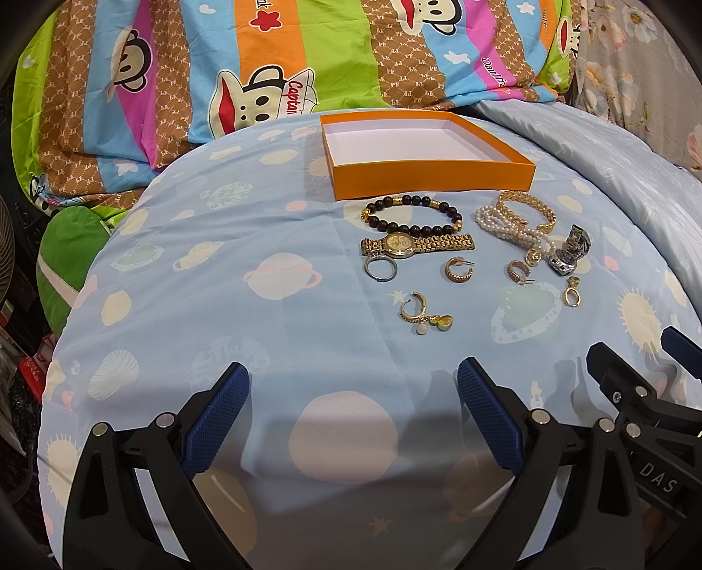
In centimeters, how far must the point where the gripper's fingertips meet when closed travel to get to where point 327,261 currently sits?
6.8

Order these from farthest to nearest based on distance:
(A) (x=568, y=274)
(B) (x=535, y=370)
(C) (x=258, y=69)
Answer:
(C) (x=258, y=69), (A) (x=568, y=274), (B) (x=535, y=370)

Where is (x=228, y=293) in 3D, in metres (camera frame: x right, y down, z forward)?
(-0.078, 0.005, 0.161)

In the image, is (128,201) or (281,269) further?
(128,201)

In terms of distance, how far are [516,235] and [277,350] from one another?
0.179 meters

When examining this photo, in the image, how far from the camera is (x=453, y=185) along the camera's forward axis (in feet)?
0.725

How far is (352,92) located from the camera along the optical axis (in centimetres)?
43.9

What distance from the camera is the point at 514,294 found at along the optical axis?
5.77 inches

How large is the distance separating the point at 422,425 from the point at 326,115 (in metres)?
0.382

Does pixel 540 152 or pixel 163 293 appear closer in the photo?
pixel 163 293

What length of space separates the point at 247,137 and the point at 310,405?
16.66 inches

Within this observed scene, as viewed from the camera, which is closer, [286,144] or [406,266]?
[406,266]

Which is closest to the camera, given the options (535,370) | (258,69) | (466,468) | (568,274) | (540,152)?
(466,468)

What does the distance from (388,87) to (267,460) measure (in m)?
0.586

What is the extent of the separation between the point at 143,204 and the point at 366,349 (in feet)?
1.112

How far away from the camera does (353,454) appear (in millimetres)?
99

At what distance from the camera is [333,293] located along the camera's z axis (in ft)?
0.514

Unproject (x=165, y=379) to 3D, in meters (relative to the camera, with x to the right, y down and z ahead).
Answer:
(-0.107, 0.054, 0.122)

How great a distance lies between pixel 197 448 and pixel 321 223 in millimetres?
171

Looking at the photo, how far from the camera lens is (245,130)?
1.323 ft

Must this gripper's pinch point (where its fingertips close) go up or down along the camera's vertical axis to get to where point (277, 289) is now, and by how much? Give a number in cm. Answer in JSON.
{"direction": "up", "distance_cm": 3.2}

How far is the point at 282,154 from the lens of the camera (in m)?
0.306

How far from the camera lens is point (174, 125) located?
388mm

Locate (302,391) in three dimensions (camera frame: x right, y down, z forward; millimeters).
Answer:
(-23, 50, 119)

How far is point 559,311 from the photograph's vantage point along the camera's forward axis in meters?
0.135

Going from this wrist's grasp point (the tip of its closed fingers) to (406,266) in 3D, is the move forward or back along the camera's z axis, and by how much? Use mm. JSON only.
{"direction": "forward", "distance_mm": 37}

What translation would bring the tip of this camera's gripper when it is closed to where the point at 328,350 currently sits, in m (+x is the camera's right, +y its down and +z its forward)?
(-0.011, -0.002, 0.002)
